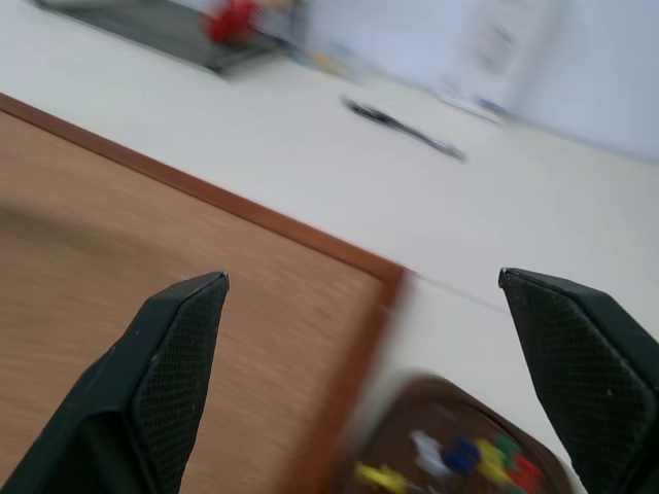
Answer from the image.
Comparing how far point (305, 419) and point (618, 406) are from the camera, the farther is point (305, 419).
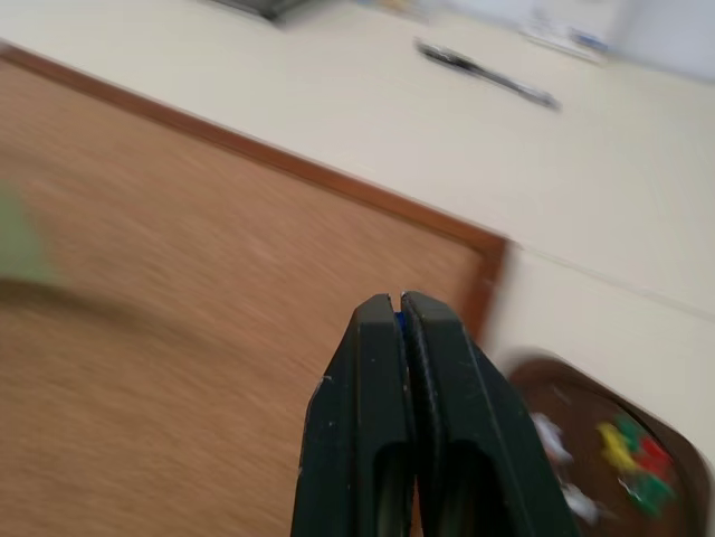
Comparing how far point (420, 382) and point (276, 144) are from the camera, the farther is point (276, 144).
